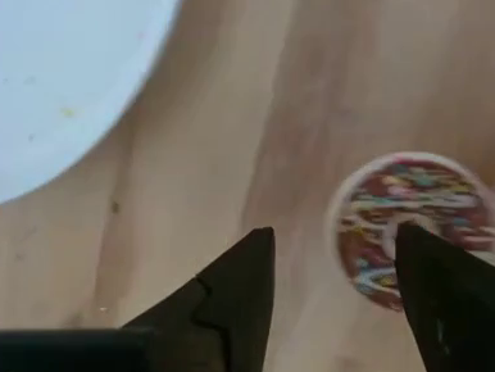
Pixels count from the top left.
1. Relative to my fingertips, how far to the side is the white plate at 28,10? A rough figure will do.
10 cm left
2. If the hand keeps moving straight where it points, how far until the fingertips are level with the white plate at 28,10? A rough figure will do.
4 cm
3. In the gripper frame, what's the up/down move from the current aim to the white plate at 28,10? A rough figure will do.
6 cm up
